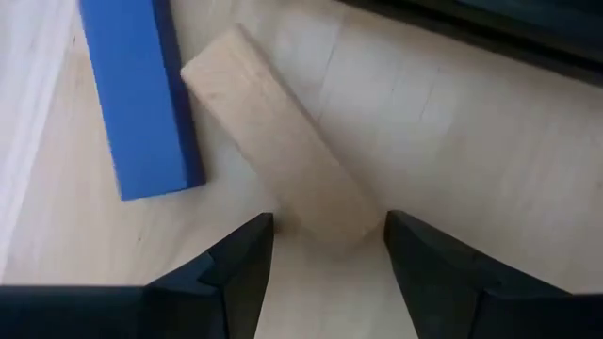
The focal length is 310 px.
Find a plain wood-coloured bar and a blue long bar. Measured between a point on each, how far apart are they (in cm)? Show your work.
Plain wood-coloured bar: pixel (274, 141), depth ≈ 9.9 cm
Blue long bar: pixel (142, 94), depth ≈ 9.9 cm
Offset across the image ≈ 4.6 cm
Depth offset = 9.9 - 9.9 = 0.0 cm
Distance = √(offset across the image² + depth offset²) = √(4.6² + 0.0²) = 4.6 cm
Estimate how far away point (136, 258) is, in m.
0.118
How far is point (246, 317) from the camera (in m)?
0.074
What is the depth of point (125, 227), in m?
0.117
